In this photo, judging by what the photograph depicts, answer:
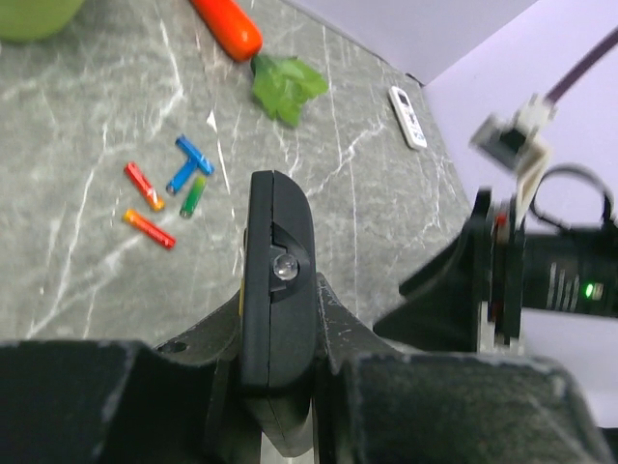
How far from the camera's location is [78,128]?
29.5 centimetres

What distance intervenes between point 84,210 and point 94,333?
90mm

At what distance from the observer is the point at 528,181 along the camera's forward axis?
24.3cm

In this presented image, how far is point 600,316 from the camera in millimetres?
236

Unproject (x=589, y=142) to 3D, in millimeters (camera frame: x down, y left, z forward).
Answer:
(-169, -520, 689)

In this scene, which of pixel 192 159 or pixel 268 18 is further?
pixel 268 18

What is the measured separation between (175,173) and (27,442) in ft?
1.086

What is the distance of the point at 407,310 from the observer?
0.273 meters

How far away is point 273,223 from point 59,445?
0.051m

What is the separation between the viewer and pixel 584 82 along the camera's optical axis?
0.698 meters

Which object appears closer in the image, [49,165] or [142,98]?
[49,165]

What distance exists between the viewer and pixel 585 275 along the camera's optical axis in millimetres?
233

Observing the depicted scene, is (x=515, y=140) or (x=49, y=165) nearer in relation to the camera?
(x=515, y=140)

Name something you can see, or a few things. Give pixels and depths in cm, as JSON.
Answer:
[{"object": "remote", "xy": [408, 118], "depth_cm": 70.7}]

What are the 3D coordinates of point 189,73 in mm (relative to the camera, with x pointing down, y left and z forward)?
(-170, 125, 399)

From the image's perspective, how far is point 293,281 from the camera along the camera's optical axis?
0.070 metres

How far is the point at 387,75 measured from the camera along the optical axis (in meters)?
0.781

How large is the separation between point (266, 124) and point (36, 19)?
0.237 meters
